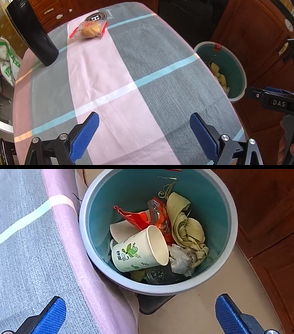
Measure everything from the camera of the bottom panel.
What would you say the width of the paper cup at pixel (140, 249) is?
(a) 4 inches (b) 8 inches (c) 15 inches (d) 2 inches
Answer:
(d) 2 inches
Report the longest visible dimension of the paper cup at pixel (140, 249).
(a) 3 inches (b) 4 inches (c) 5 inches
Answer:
(b) 4 inches
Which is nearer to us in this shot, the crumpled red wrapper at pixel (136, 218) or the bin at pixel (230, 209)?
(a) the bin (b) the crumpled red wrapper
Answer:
(a) the bin
